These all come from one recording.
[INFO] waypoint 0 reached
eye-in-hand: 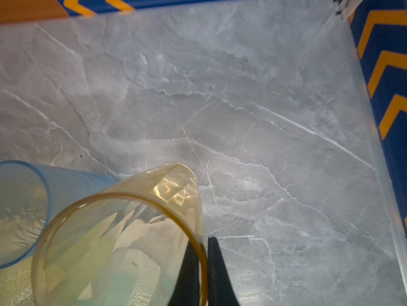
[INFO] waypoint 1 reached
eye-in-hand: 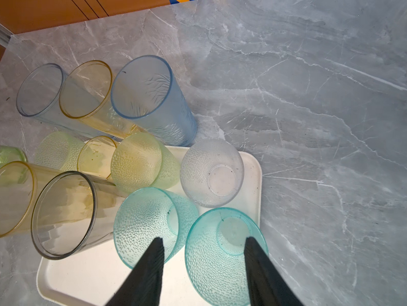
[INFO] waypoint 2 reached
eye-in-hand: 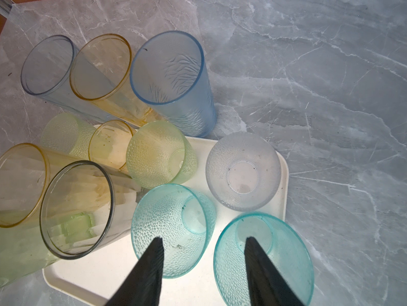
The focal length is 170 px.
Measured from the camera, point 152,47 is 193 mm away.
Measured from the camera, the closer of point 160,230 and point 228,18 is point 160,230.
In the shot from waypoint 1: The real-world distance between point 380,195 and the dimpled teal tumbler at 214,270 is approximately 254 mm.
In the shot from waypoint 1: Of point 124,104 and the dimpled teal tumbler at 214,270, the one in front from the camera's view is the dimpled teal tumbler at 214,270.
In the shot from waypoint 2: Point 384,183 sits 229 mm from the camera.
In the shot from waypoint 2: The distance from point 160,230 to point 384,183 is 305 mm.
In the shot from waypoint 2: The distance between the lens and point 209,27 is 347 mm.
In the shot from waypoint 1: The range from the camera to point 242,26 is 364 mm.
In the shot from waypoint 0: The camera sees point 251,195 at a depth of 281 mm.
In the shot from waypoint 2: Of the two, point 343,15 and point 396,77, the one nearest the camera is point 396,77.
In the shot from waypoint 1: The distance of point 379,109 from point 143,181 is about 370 mm.
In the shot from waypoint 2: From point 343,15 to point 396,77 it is 133 mm.
